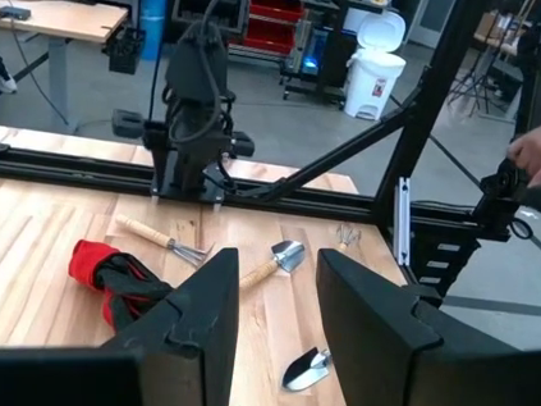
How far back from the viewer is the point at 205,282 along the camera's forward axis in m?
0.083

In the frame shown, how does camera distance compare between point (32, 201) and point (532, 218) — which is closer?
point (32, 201)

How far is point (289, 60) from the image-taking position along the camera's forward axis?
458.6cm

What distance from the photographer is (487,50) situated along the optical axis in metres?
5.480

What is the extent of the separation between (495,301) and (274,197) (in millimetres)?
1853

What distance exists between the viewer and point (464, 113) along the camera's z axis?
5080 mm

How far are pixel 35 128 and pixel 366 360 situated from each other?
9.392 ft

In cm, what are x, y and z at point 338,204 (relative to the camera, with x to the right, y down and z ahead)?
(12.9, 0.2, 81.0)

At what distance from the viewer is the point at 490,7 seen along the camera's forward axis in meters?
0.604

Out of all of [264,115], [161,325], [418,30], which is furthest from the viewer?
[418,30]

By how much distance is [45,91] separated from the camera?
2.876 metres

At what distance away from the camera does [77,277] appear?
48.8cm

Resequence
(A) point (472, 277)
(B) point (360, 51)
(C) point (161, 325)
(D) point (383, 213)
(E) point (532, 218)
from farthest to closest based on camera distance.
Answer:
(B) point (360, 51), (E) point (532, 218), (A) point (472, 277), (D) point (383, 213), (C) point (161, 325)

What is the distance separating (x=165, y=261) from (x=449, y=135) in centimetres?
422.6

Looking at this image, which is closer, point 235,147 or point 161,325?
point 161,325

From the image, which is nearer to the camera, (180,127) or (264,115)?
(180,127)

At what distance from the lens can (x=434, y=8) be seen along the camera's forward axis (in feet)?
16.648

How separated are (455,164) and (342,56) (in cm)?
152.0

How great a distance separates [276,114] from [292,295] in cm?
325.9

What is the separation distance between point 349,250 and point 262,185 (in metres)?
0.200

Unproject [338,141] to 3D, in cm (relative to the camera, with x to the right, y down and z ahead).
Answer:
(55.9, -51.2, 349.6)

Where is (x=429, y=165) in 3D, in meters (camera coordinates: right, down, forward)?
(1.298, -0.305, 3.489)

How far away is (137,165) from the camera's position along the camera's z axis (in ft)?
2.445
